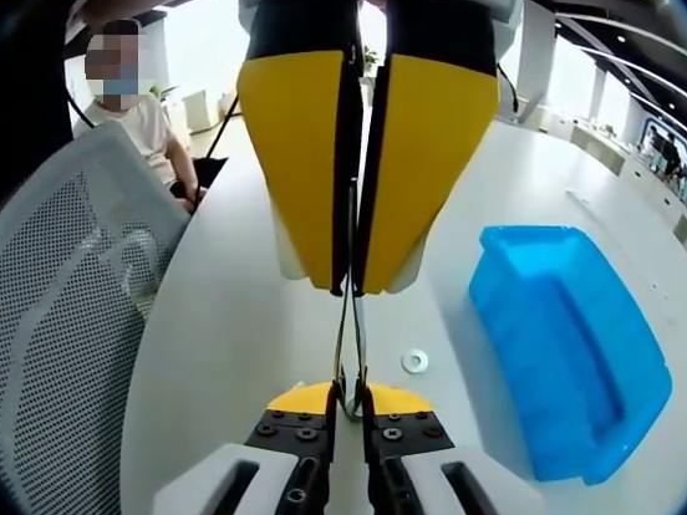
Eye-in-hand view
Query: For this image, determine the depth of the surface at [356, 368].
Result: 5.6 inches
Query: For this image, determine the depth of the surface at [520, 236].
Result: 6.0 inches
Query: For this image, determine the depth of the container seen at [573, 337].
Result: 5.5 inches
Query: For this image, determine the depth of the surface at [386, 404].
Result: 3.3 inches
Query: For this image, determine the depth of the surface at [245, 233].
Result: 9.3 inches
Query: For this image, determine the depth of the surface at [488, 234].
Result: 5.8 inches
